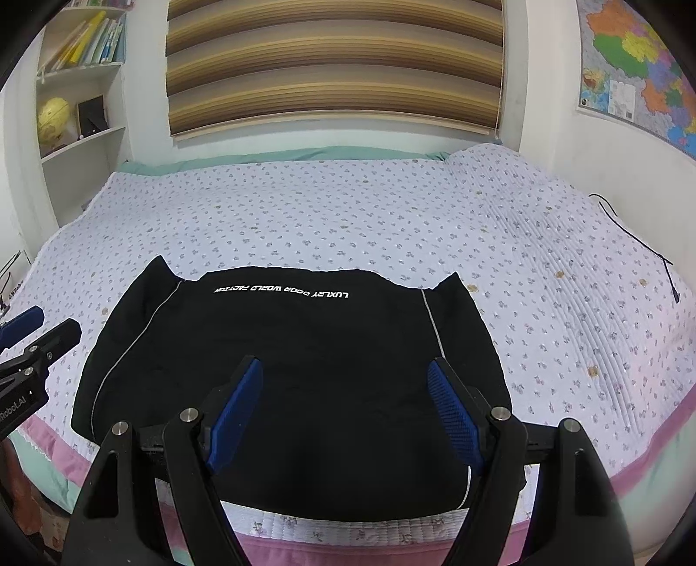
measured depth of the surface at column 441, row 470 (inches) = 6.8
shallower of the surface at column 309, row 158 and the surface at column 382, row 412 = surface at column 382, row 412
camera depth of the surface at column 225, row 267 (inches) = 19.6
